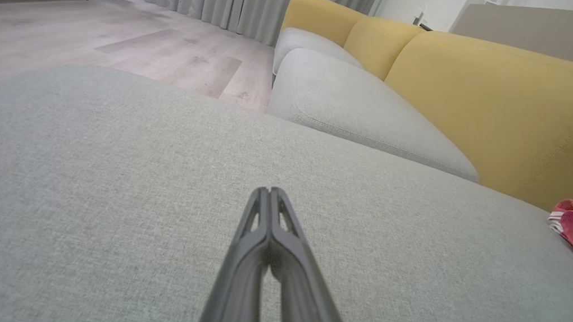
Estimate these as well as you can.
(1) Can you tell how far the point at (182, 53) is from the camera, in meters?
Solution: 1.918
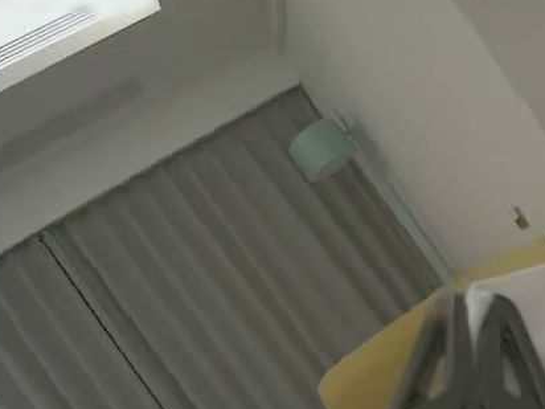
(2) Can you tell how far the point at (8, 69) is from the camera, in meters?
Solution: 2.959
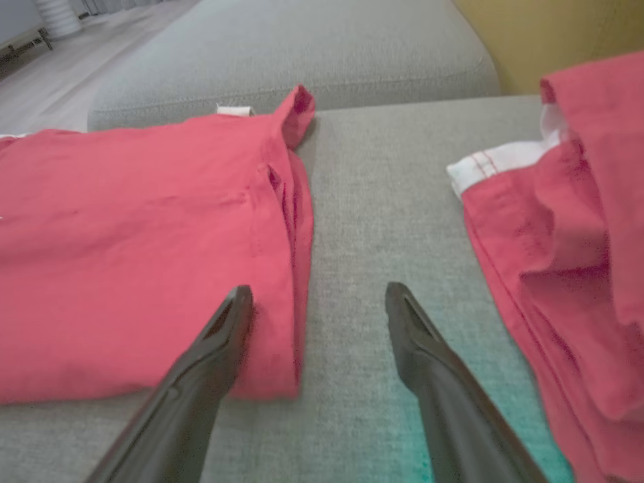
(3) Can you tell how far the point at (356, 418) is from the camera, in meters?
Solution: 0.090
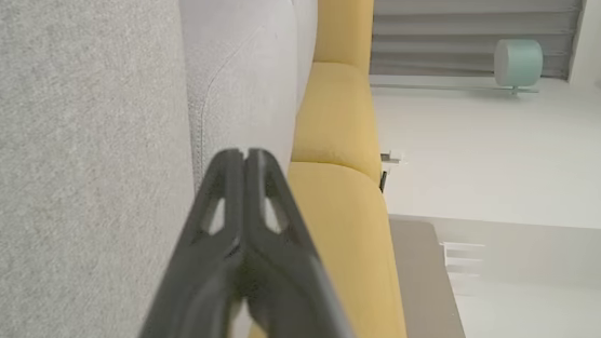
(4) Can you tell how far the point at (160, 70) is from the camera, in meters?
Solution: 0.306
